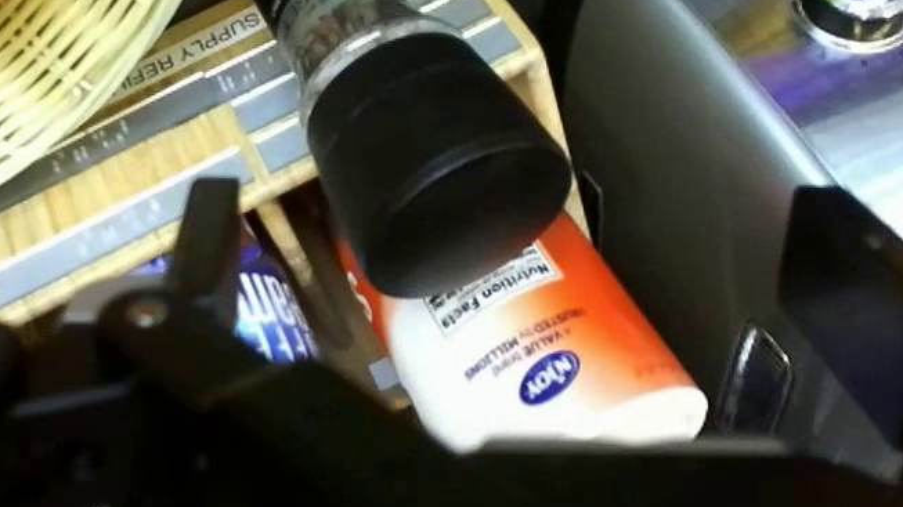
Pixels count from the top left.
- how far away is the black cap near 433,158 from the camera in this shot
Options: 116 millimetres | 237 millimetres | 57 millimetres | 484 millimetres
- 237 millimetres
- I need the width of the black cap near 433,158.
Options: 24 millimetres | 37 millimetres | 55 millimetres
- 55 millimetres
